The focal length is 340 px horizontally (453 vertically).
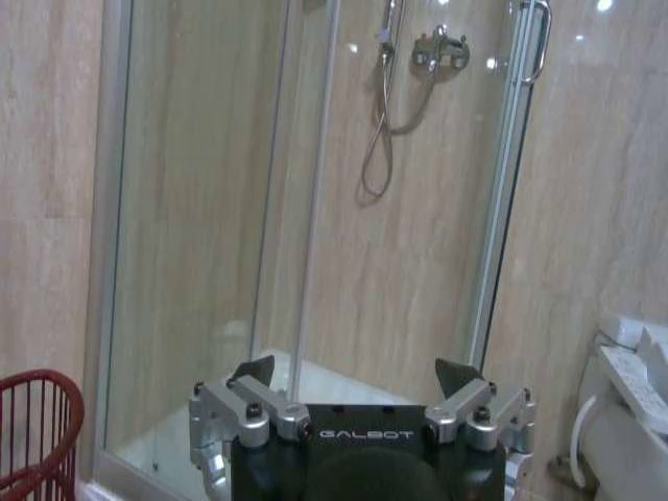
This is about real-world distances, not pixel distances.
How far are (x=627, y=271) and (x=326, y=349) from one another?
3.628ft

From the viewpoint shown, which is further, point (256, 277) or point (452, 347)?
point (452, 347)

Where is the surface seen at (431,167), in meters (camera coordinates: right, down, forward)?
(0.349, -0.248, 1.310)

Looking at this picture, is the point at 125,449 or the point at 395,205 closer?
the point at 125,449

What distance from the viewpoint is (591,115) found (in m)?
1.169

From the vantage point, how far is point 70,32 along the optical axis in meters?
0.620

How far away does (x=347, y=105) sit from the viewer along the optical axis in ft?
4.576

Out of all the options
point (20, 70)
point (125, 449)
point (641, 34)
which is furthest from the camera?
point (641, 34)

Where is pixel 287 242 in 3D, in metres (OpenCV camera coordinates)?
(-0.101, -0.016, 0.652)

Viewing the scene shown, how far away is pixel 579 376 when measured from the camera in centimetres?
119.7

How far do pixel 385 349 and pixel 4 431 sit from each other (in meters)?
1.101

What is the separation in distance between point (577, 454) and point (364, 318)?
0.816 m

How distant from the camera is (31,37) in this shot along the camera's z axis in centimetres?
57.0

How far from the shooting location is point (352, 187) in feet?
4.589

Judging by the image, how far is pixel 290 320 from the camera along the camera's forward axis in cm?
66.1

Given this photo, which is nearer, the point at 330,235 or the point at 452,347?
the point at 452,347

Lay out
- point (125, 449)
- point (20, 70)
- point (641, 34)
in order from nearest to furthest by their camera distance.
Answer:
point (20, 70) → point (125, 449) → point (641, 34)

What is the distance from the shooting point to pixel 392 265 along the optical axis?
1.359 metres

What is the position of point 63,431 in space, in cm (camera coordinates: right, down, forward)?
(-51.7, 24.9, 62.9)

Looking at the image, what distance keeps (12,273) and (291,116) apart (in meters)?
0.528

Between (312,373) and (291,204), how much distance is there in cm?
92.1

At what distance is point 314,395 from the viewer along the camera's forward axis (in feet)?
4.527

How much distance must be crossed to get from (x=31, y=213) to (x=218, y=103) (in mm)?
358
